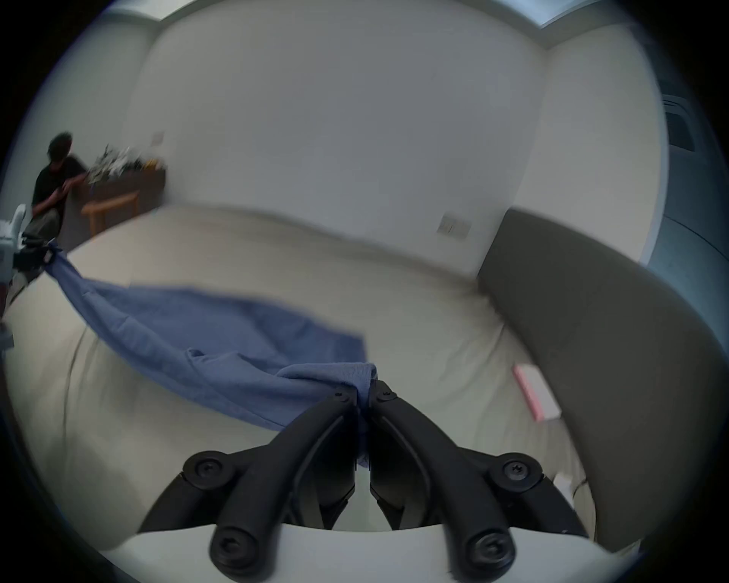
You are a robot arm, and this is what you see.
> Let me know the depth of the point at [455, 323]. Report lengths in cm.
70.7 centimeters
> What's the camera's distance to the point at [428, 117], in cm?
82.8 centimeters
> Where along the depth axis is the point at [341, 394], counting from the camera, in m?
0.095 meters
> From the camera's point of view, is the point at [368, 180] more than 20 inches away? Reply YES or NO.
YES
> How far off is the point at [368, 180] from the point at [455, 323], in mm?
814 millimeters
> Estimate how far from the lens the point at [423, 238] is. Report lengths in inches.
45.4 inches
